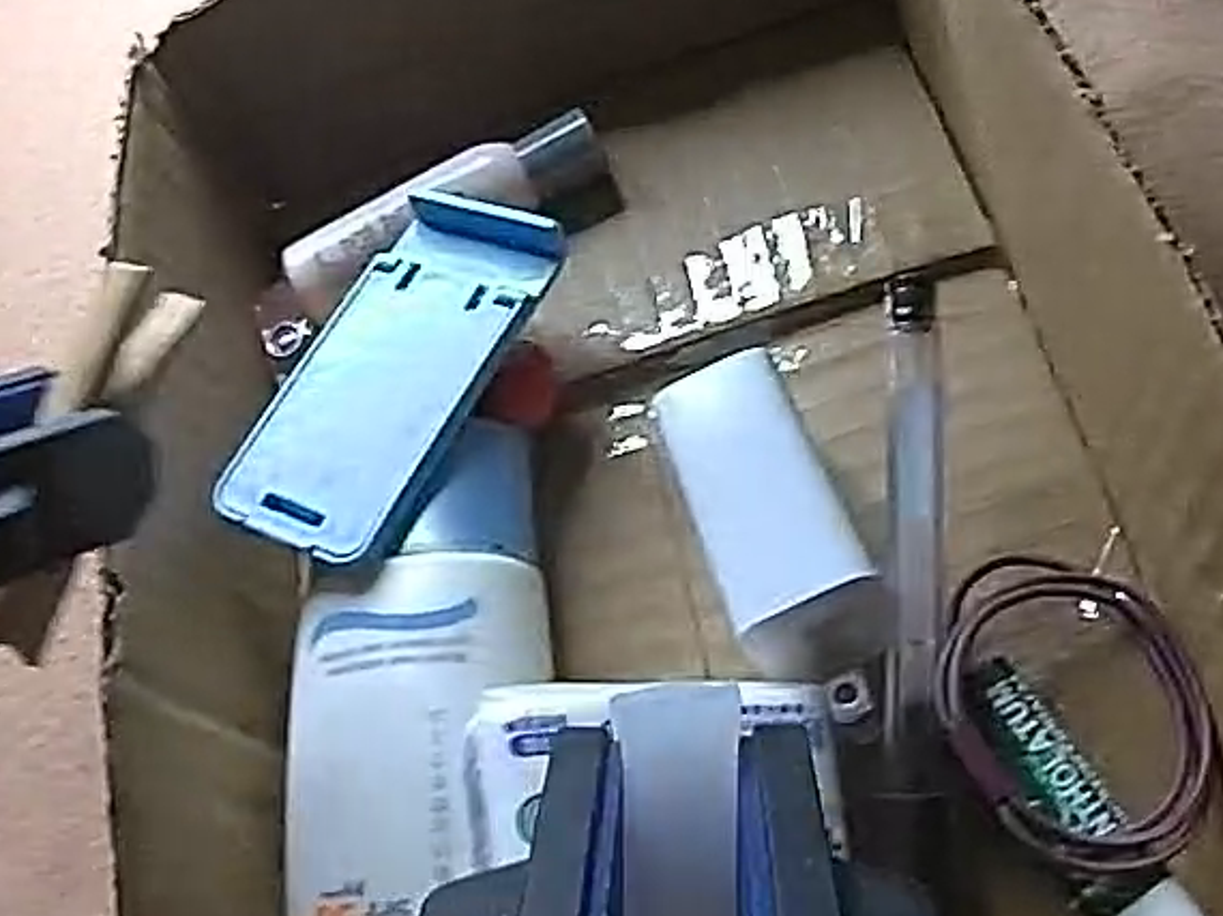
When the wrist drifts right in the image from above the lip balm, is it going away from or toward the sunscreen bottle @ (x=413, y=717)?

away from

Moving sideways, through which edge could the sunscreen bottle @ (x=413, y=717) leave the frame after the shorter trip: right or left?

left

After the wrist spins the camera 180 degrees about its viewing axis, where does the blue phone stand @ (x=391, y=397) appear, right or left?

right

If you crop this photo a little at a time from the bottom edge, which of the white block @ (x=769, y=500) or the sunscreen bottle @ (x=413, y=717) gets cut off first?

the sunscreen bottle

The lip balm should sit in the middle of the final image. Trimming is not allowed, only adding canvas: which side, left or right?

right

